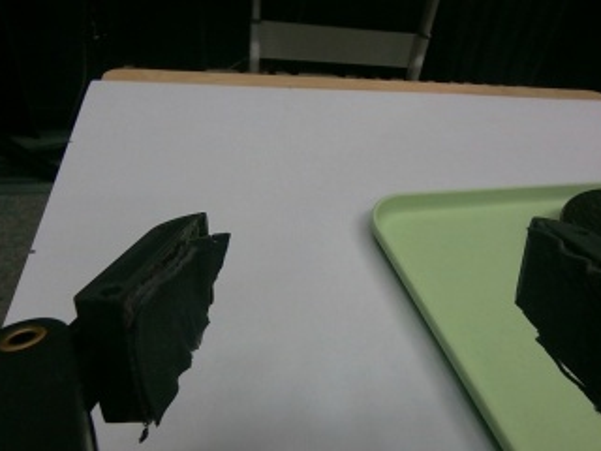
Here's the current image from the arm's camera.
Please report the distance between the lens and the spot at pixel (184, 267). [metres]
The camera is 0.082 metres from the spot at pixel (184, 267).

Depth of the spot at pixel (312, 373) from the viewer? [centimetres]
The camera is 18.5 centimetres from the spot at pixel (312, 373).

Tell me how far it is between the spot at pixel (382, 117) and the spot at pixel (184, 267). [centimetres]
Looks like 38.6 centimetres.

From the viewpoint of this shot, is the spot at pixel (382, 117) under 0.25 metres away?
no

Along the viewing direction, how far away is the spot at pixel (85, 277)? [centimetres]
Somewhere near 21.6 centimetres.

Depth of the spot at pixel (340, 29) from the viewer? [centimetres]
It's roughly 162.9 centimetres from the lens.

